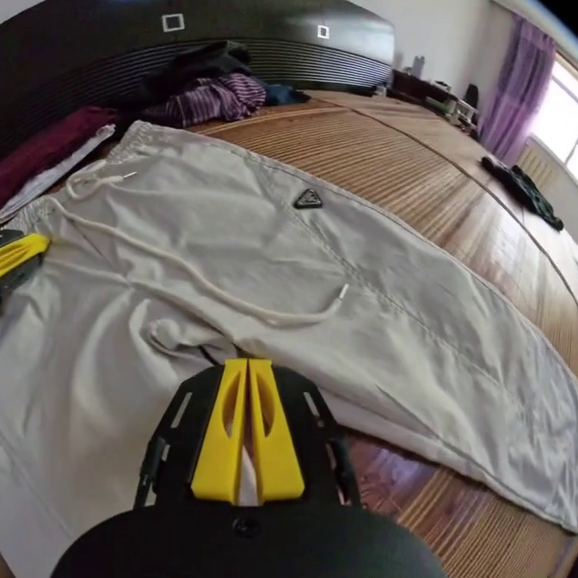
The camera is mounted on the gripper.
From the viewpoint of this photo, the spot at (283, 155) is 47.0 centimeters away.
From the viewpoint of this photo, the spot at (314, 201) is 38.1 centimeters away.
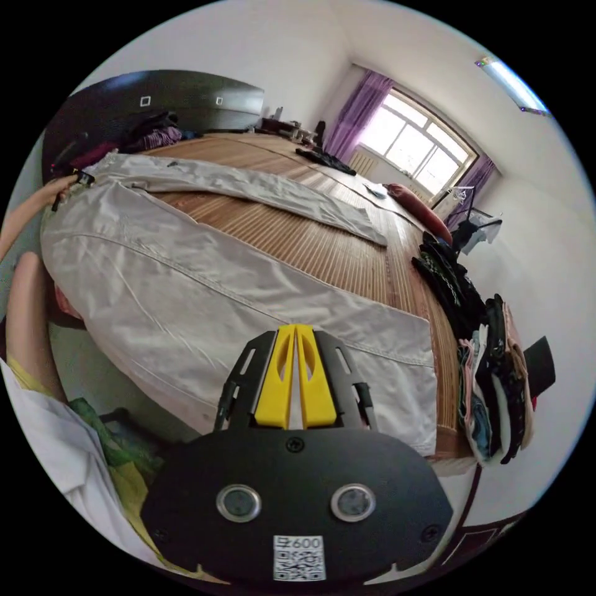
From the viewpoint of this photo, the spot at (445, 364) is 34.4 centimeters away.
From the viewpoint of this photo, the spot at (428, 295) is 50.4 centimeters away.
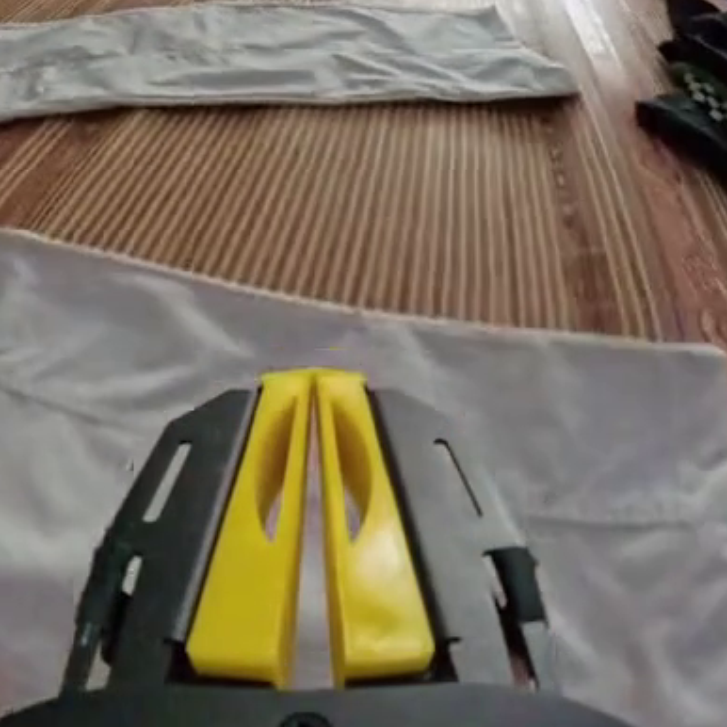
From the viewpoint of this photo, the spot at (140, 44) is 56.7 centimeters away.
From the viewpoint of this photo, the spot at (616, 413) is 35.0 centimeters away.
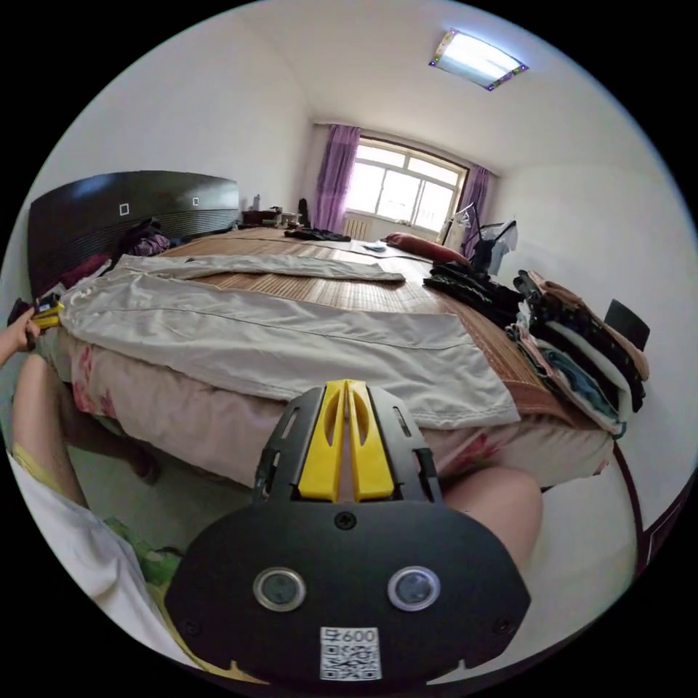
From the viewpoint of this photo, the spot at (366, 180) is 334.6 centimeters away.
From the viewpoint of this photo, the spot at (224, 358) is 27.3 centimeters away.
